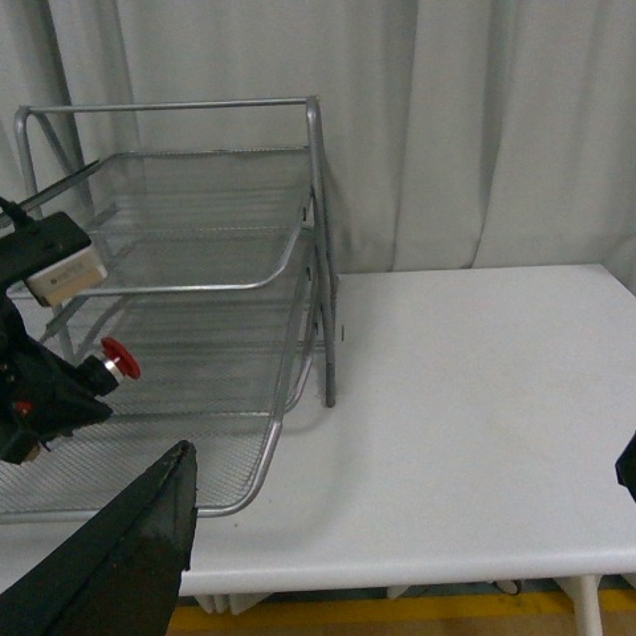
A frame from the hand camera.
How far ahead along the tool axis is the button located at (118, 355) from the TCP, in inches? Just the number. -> 8.9
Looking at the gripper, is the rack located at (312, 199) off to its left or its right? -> left
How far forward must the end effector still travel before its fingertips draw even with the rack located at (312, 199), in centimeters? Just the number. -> 37.7
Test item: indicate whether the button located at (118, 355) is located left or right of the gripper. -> left
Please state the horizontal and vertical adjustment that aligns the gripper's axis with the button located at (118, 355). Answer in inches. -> left: 6.6, then down: 5.1
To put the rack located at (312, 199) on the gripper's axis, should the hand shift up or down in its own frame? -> down
